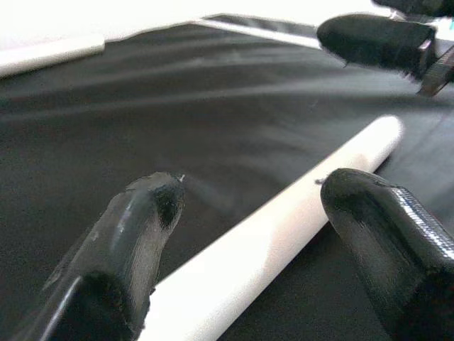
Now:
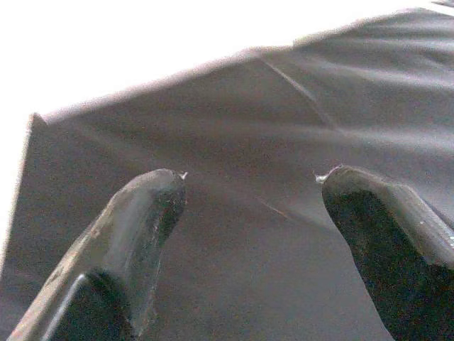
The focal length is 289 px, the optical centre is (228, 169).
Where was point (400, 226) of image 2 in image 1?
on the gripper
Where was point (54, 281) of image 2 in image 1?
on the gripper
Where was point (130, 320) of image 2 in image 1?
on the gripper
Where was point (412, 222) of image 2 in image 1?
on the gripper
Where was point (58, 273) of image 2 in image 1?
on the gripper
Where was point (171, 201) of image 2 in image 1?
on the gripper
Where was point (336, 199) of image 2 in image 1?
on the gripper
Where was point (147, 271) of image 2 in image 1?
on the gripper
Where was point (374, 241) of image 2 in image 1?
on the gripper
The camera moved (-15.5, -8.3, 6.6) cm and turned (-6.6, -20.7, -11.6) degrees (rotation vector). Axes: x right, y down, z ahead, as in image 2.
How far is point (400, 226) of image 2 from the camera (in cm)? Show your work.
Same point in image 1: it moves with the camera, so can't triangulate
Depth: about 6.4 cm
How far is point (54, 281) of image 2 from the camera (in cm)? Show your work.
Same point in image 1: it moves with the camera, so can't triangulate
Depth: about 5.5 cm
